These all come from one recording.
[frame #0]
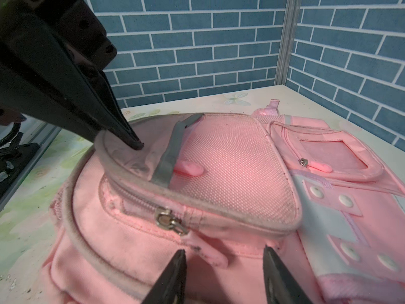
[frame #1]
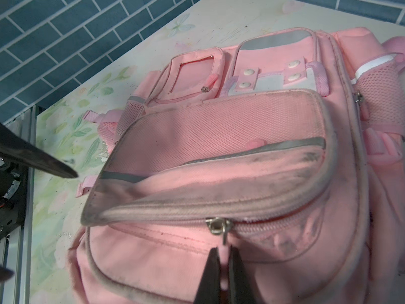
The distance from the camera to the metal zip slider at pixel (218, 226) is 9.0 cm.
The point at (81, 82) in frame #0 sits 9.7 cm from the camera.
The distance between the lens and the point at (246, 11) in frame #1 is 45.7 cm.
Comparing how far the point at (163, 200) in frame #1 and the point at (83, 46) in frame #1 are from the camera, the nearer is the point at (163, 200) in frame #1.
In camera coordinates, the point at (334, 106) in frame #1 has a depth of 13.4 cm.
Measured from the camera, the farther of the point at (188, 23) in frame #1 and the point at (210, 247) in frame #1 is the point at (188, 23) in frame #1.
